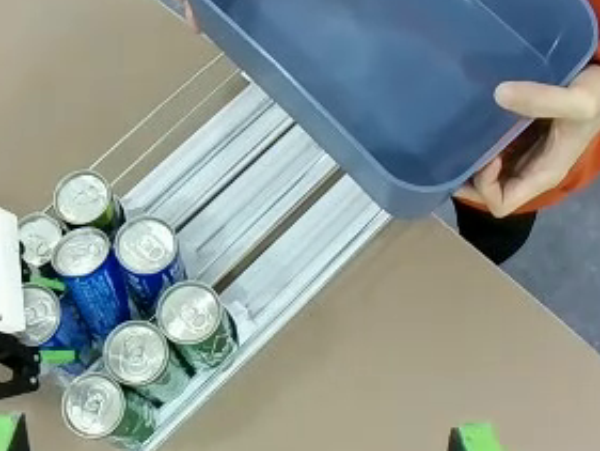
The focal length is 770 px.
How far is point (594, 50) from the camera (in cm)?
49.2
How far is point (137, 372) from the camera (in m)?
0.587
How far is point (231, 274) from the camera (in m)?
0.751
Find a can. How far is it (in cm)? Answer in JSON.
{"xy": [82, 259], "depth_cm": 62.4}
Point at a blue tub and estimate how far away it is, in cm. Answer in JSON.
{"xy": [370, 1], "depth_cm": 60.5}
